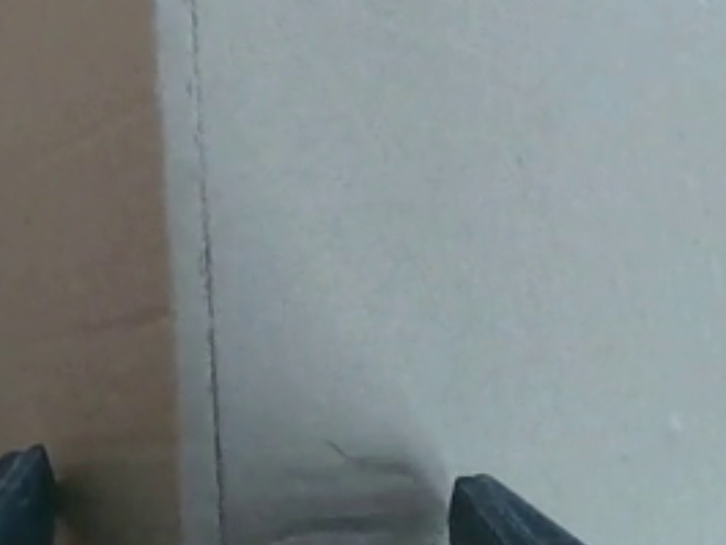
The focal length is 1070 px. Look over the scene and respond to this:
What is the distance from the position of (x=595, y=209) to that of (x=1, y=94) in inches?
4.10

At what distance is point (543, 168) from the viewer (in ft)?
0.617

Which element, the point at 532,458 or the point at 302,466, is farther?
the point at 532,458

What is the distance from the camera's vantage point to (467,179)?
17.3 cm

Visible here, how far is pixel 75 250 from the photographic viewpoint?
146 millimetres

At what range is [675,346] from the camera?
0.683ft

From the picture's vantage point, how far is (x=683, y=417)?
207 millimetres

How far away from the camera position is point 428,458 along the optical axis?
0.511 ft

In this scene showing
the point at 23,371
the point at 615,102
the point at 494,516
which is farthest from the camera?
the point at 615,102

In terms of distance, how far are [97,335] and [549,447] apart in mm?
78

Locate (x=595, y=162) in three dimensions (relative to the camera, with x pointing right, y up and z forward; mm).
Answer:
(41, 19, 200)

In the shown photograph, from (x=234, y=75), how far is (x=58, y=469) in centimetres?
6.0

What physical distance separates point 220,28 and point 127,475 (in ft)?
0.196

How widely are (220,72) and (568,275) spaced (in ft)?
0.250

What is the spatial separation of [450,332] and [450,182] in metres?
0.024

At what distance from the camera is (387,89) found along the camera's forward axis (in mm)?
163

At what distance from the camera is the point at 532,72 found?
19.1cm

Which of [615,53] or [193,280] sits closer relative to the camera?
[193,280]

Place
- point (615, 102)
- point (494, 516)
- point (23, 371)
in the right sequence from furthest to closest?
point (615, 102) > point (23, 371) > point (494, 516)

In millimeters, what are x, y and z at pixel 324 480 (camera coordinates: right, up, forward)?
(-5, -28, 141)

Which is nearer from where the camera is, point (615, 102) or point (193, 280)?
point (193, 280)

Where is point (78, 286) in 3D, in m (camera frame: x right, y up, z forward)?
(-0.039, -0.002, 0.145)

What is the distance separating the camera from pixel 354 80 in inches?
6.25
